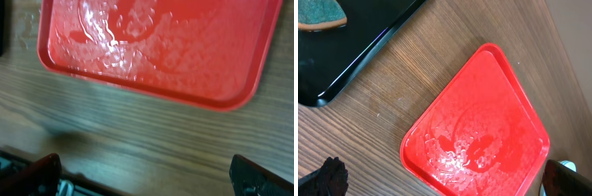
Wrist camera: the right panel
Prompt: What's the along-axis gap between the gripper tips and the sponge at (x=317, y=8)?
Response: 177 mm

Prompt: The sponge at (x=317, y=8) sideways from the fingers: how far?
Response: Left: 146 mm

